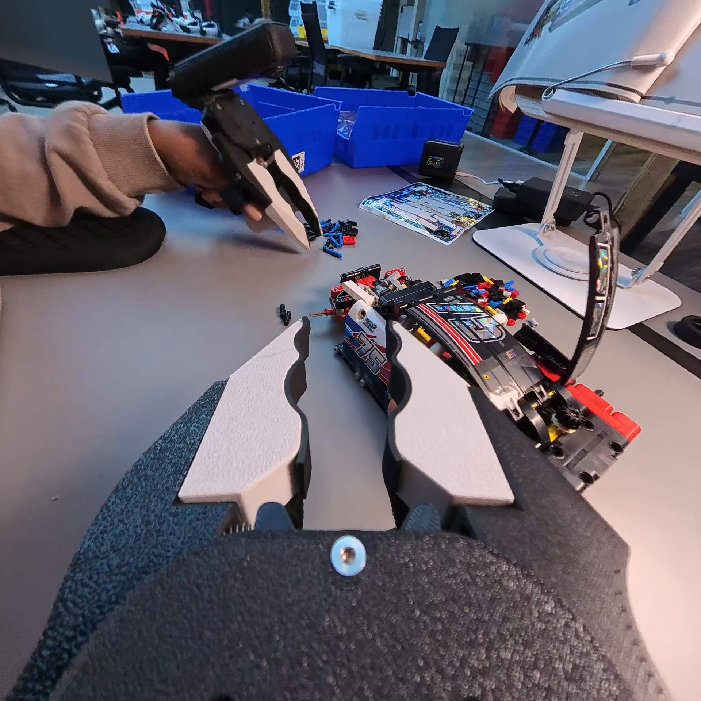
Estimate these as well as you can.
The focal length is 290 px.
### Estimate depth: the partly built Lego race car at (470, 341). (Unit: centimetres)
17.7 cm

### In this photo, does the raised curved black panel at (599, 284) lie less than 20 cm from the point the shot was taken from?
yes

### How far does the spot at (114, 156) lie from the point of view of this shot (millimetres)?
294 mm

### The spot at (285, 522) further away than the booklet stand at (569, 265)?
no

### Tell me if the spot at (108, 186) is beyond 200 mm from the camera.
yes

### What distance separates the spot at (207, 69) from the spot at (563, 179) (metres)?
0.420 m

